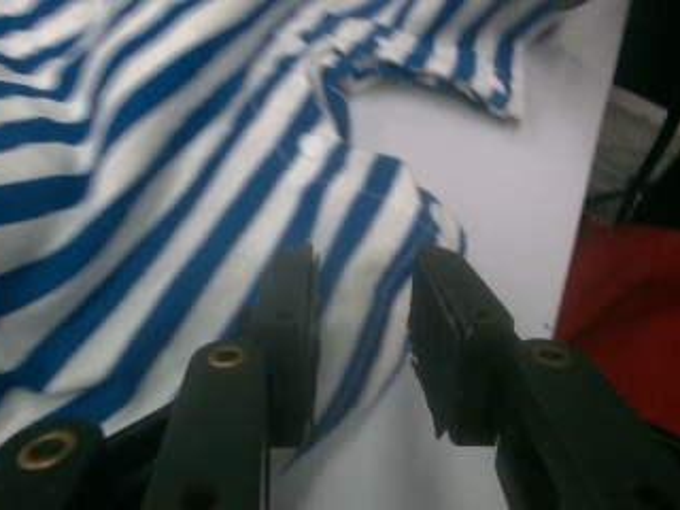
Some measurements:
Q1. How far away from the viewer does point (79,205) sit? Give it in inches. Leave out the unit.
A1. 4.9

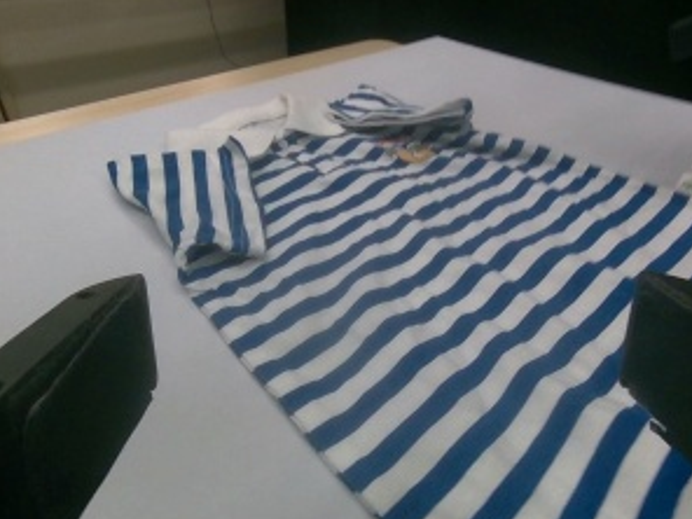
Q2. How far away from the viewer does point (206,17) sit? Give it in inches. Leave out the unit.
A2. 59.2

